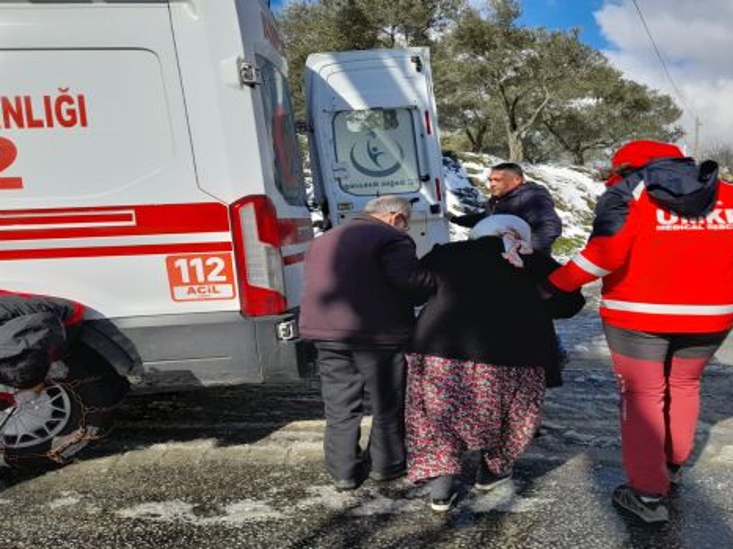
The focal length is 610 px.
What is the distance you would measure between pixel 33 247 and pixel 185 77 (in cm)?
107

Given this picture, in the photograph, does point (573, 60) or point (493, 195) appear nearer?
point (493, 195)

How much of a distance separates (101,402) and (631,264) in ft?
8.85

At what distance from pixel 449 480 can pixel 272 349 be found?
1.08m

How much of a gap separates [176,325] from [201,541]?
1011 mm

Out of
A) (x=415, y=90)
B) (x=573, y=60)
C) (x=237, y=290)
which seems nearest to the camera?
(x=237, y=290)

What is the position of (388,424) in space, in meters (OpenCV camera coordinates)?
(0.11, 0.73, 2.99)

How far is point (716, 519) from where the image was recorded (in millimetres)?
2577

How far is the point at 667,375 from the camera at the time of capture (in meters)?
2.64

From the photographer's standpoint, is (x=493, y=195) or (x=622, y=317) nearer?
(x=622, y=317)

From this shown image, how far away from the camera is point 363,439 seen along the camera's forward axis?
142 inches

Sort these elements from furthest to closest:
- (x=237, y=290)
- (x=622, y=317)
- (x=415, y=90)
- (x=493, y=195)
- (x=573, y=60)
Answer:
(x=573, y=60) → (x=415, y=90) → (x=493, y=195) → (x=237, y=290) → (x=622, y=317)

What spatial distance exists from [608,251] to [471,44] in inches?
773

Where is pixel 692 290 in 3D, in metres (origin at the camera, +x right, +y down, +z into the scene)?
(1.30, 0.07, 2.38)

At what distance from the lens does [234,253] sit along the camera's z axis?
3017 millimetres

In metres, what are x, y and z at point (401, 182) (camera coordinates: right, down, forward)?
(0.37, -0.98, 6.55)

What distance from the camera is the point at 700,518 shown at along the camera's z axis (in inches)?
102

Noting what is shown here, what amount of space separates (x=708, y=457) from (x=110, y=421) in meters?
3.20

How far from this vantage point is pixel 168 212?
9.73ft

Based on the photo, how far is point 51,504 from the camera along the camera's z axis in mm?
3008

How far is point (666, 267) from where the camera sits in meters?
2.37

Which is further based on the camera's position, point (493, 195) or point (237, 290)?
point (493, 195)

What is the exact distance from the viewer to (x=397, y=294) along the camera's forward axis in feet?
9.29
